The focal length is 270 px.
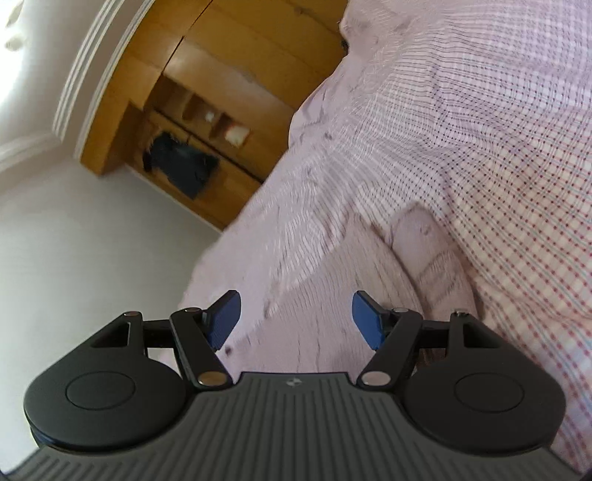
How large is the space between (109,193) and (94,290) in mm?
1507

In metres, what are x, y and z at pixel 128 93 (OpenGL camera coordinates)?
(-1.903, 1.578, -2.442)

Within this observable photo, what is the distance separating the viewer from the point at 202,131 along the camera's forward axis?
3.235 metres

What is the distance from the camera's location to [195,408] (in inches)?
1.92

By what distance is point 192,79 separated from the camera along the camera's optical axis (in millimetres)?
2386

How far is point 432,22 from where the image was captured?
10.68 inches

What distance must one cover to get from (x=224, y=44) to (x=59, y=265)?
8.727ft

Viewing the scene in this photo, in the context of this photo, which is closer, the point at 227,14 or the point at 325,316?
the point at 325,316

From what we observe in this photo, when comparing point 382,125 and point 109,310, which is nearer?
point 382,125

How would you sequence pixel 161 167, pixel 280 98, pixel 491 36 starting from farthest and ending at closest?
pixel 161 167
pixel 280 98
pixel 491 36

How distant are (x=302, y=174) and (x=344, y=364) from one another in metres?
0.609

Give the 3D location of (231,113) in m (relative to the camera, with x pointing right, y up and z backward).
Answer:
(-0.649, 1.194, -2.573)

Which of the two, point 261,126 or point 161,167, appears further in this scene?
point 161,167

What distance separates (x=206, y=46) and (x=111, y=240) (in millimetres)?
2273

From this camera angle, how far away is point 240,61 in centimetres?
229.9

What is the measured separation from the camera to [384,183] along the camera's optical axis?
280 millimetres

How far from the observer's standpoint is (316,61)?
229.8 cm

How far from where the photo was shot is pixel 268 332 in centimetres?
32.0

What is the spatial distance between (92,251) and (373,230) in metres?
2.908

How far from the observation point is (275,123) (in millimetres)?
2601

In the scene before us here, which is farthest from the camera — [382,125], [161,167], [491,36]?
[161,167]

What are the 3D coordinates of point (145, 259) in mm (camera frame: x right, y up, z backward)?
(-1633, -314, -2686)

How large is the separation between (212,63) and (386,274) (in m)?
2.874
